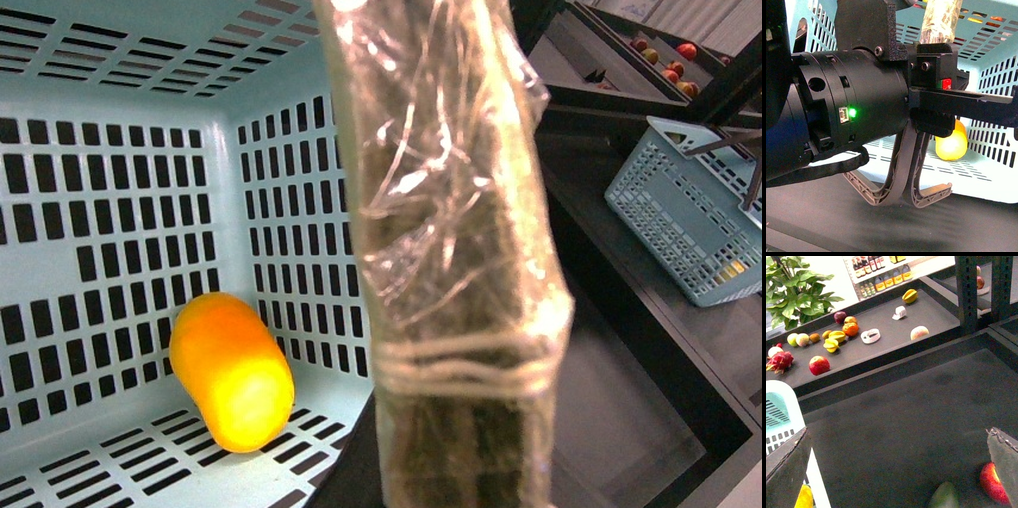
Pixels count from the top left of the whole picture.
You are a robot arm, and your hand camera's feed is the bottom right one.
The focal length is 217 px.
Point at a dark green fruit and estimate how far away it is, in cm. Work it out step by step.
Location: (943, 499)
Edge pixels: (932, 496), (958, 496)
Size in the image = 958 − 932 = 26 px
True size ≈ 5.2 cm
Depth = focal length × true size ÷ size in the image = 217 × 5.2 ÷ 26 = 43.4 cm
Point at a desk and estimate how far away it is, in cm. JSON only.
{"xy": [919, 391], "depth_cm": 73.0}
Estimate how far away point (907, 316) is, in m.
1.172
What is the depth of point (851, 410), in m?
0.766
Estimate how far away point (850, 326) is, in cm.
118.1
